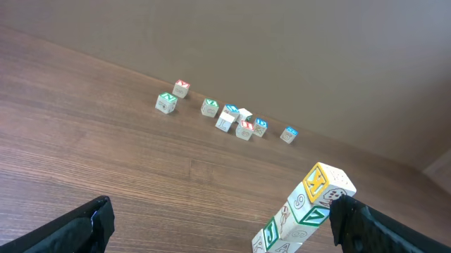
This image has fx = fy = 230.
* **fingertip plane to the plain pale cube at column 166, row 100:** 363 millimeters
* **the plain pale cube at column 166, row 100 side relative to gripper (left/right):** Left
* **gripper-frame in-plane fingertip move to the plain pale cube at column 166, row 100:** 119 millimeters to the left / 82 millimeters down
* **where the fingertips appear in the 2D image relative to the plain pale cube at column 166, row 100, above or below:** Below
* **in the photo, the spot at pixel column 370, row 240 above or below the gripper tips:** Below
